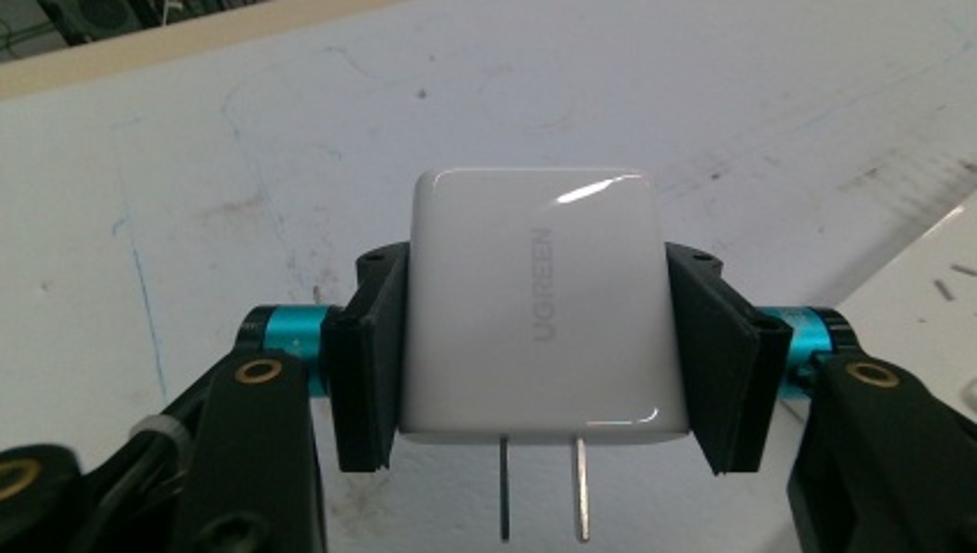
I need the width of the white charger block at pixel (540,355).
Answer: From the image, the width of the white charger block at pixel (540,355) is estimated at 50 mm.
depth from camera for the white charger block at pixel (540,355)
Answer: The depth of the white charger block at pixel (540,355) is 90 mm.
